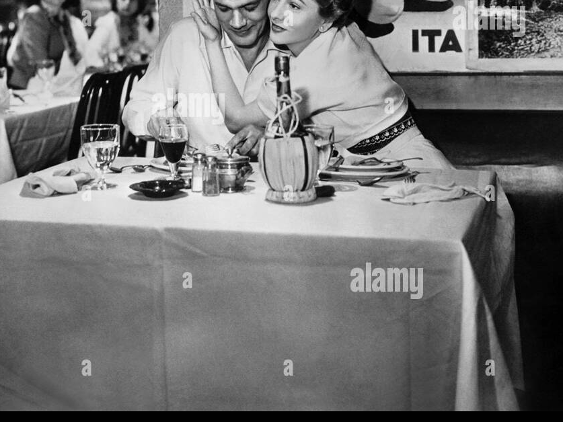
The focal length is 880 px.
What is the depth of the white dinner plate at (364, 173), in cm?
176.7
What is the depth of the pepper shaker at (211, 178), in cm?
167.7
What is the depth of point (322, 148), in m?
1.745
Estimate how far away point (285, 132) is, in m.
1.578
